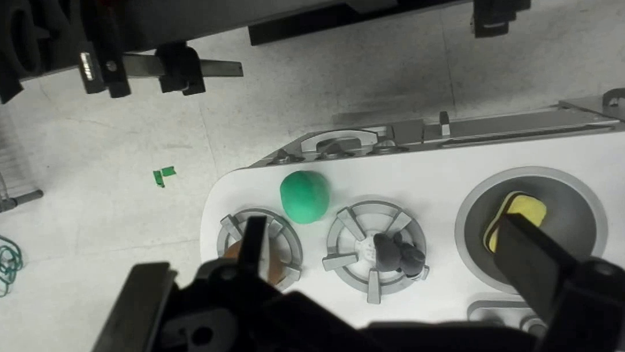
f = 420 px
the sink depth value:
19.6 inches
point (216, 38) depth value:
42.6 inches
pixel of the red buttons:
not in this picture
